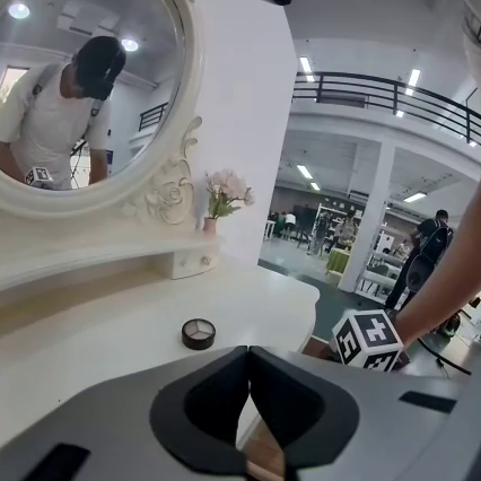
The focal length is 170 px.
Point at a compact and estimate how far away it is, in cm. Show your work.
Location: (199, 333)
Edge pixels: (182, 334), (215, 334)
Size in pixels = 215 − 182 = 33 px
Physical size ≈ 4.6 cm
Distance = focal length × physical size ÷ size in pixels = 170 × 4.6 ÷ 33 = 23.7 cm
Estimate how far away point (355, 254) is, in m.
2.379
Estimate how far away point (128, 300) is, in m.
0.272
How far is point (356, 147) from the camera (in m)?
2.283
